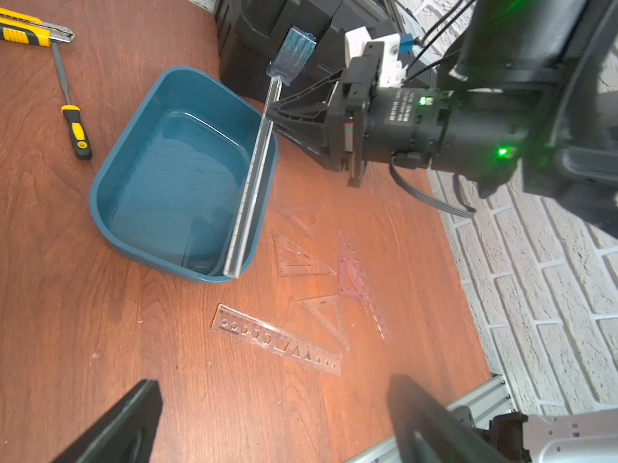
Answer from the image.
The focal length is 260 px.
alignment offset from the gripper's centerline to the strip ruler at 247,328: left 3.8cm; down 15.8cm
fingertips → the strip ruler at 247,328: 24.2cm
